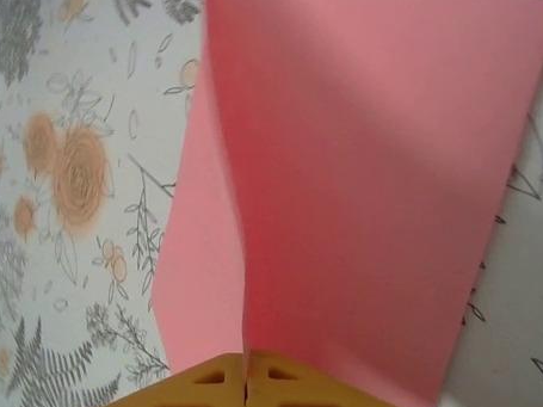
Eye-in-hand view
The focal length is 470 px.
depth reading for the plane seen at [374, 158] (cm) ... 10.9
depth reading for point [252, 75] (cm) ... 13.0
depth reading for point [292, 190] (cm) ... 12.2
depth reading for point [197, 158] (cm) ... 14.8
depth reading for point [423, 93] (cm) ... 10.2
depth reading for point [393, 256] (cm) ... 10.6
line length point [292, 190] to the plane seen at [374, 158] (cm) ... 2.3
